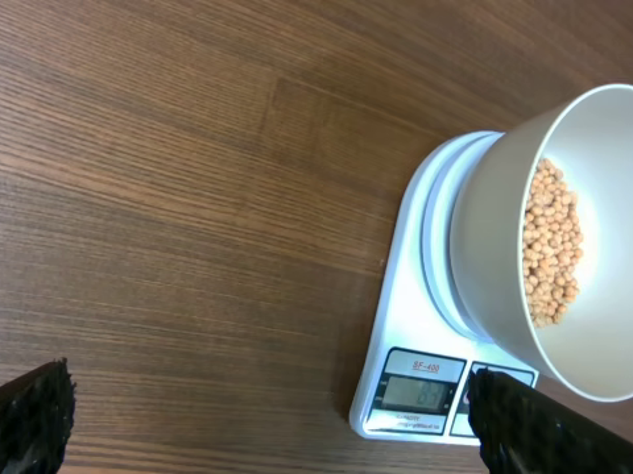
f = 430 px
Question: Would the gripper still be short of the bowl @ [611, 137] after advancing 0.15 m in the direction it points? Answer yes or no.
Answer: yes

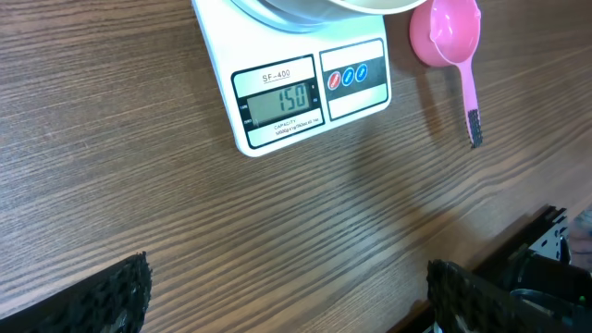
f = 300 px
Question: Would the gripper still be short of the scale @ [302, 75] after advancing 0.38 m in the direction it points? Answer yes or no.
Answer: no

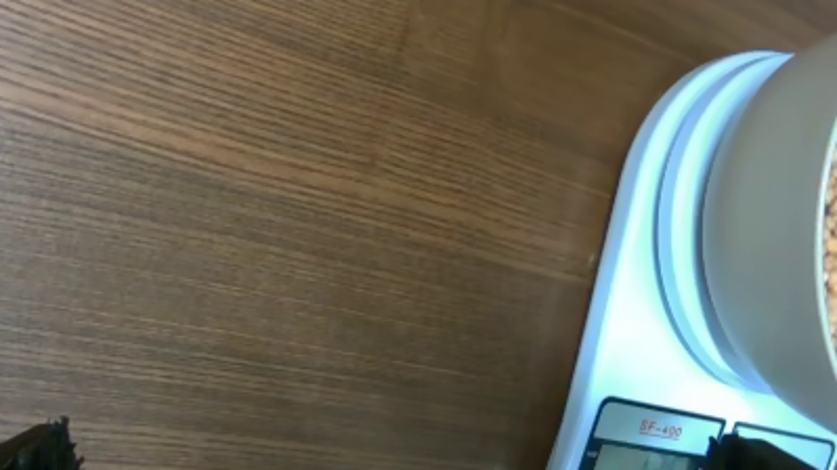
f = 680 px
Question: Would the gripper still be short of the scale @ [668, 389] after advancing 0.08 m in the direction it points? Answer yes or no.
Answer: yes

